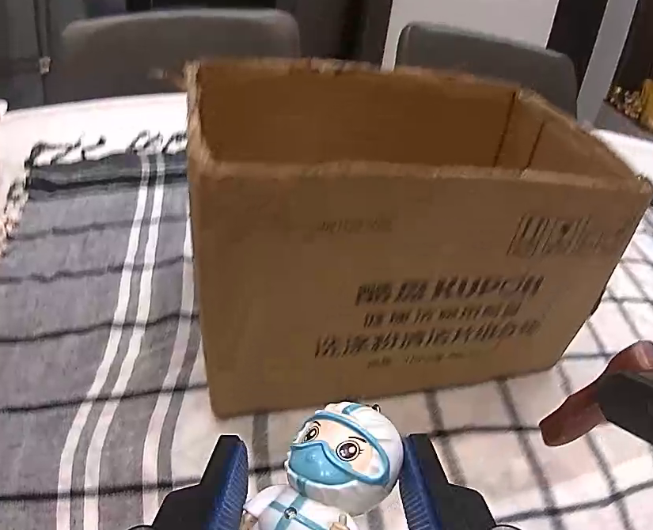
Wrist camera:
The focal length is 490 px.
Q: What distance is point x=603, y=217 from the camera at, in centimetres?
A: 21.5
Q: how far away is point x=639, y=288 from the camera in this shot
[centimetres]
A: 40.6
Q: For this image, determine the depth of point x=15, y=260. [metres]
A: 0.331
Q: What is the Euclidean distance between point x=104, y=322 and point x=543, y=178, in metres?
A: 0.270
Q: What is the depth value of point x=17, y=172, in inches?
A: 17.4
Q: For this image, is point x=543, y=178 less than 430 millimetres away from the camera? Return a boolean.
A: true
